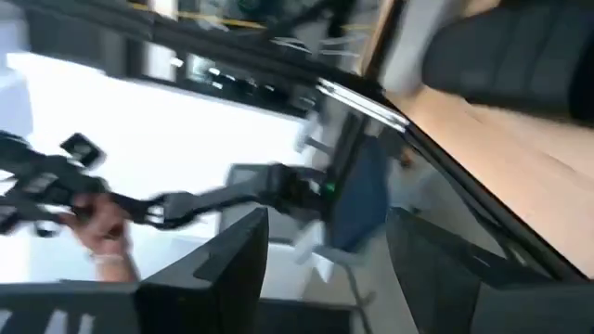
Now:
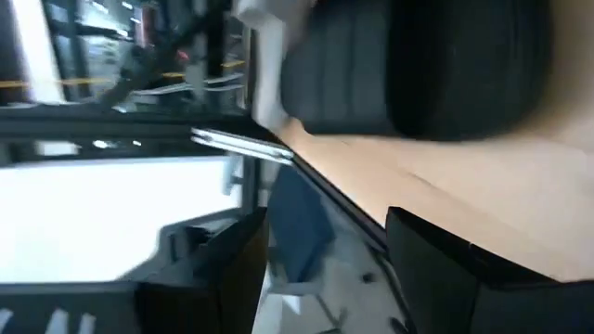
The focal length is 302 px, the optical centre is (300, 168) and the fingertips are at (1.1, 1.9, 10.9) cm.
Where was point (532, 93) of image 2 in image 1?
out of view
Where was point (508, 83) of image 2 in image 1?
out of view
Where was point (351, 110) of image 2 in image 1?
[530, 84]
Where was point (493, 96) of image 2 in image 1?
out of view
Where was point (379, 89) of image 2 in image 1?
[568, 70]
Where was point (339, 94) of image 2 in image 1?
[519, 69]
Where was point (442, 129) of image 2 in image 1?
out of view
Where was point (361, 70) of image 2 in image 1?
[551, 54]
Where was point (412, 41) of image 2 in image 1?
out of view
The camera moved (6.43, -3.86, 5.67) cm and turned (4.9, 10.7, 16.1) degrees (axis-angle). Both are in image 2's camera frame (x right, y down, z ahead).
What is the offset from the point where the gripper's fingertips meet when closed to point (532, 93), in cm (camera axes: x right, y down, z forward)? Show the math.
In image 1: out of view, so can't triangulate
Estimated depth: about 12.8 cm
Right of the camera: about 10.0 cm
Down from the camera: about -3.2 cm
From the fingertips = (right, down, depth) - fingertips = (10.0, -3.2, 12.8) - (1.1, 1.9, 10.9) = (8.9, -5.1, 1.9) cm
Between the fingers? no
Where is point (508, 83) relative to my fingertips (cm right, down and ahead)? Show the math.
In image 1: out of view, so can't triangulate
Estimated depth: about 13.0 cm
Right of the camera: about 9.1 cm
Down from the camera: about -3.7 cm
From the fingertips = (right, down, depth) - fingertips = (9.1, -3.7, 13.0) - (1.1, 1.9, 10.9) = (8.0, -5.6, 2.1) cm
Between the fingers? no
